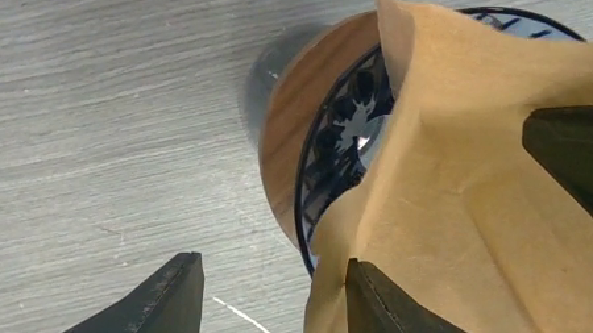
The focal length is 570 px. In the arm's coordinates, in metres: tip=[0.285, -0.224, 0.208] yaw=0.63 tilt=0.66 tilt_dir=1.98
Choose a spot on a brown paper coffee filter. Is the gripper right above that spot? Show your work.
Brown paper coffee filter: pixel (459, 217)
Where the gripper would land: (218, 157)
Offset right in the picture: about 0.054 m
Offset up in the picture: about 0.011 m (as if seen from straight overhead; perspective puts the point's pixel below the landing spot)
Picture right, in the arm's axes = (cos(yaw), sin(yaw)) = (cos(0.63), sin(0.63)) = (0.808, 0.589)
Picture up, in the arm's axes = (-sin(yaw), cos(yaw)) = (-0.589, 0.808)
Move = offset right * picture right + offset up * picture up = 0.054 * (0.808, 0.589) + 0.011 * (-0.589, 0.808) = (0.037, 0.041) m
Target = tip + move = (0.285, -0.224) + (0.037, 0.041) = (0.322, -0.183) m
Distance to move = sqrt(0.037^2 + 0.041^2) = 0.055 m
Lined up (within 0.02 m)? 0.055 >= 0.02, so no
